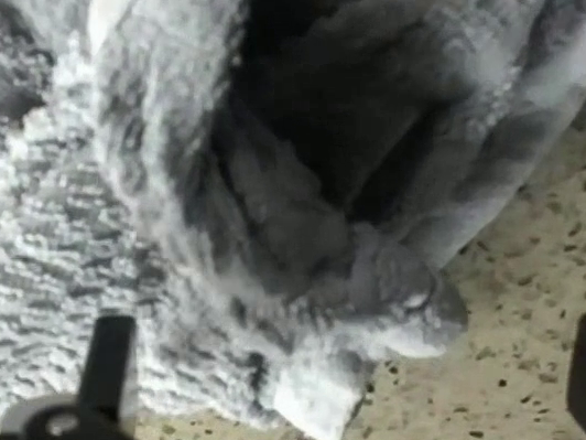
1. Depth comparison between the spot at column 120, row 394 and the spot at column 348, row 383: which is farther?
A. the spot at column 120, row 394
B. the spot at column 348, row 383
B.
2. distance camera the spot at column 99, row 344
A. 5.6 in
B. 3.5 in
A.
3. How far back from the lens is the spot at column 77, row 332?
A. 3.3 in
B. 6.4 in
B.
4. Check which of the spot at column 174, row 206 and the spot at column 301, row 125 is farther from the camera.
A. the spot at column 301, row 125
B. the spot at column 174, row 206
A.
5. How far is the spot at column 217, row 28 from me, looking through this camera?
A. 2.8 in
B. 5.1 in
B.
